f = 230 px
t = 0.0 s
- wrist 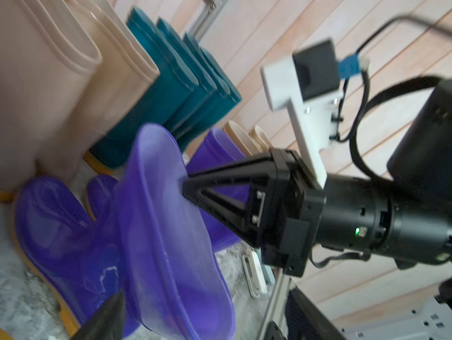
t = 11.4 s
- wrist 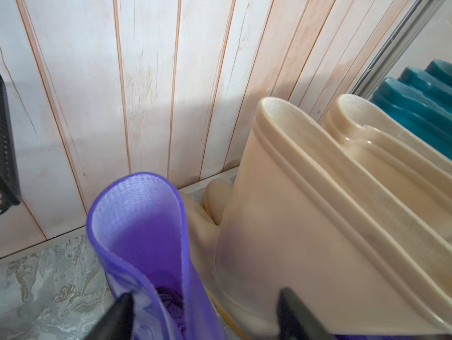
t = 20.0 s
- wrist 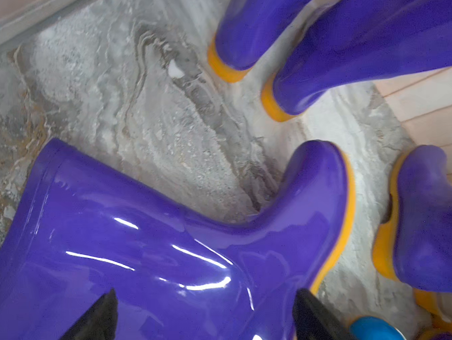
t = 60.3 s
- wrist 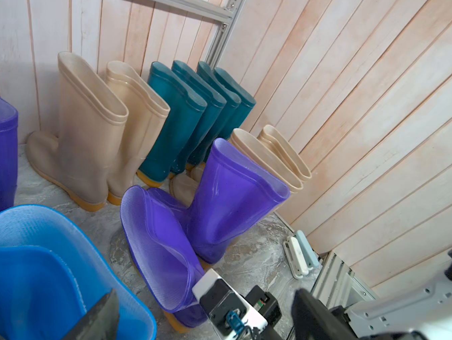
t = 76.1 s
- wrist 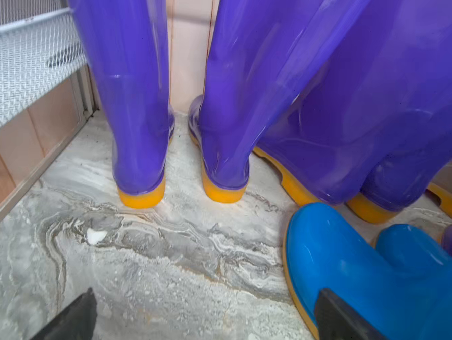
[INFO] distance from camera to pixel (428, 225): 34.3 cm
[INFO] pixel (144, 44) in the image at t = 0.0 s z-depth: 35.7 cm
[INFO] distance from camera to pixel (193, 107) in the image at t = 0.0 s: 43.1 cm
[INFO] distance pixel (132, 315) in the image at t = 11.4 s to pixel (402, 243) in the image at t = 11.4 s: 14.7 cm
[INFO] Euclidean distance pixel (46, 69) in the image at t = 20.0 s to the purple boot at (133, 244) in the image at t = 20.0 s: 17.1 cm
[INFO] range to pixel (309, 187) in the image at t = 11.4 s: 15.2 cm
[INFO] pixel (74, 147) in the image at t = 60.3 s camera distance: 38.8 cm
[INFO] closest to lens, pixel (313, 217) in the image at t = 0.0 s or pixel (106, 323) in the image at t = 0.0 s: pixel (106, 323) in the image at t = 0.0 s
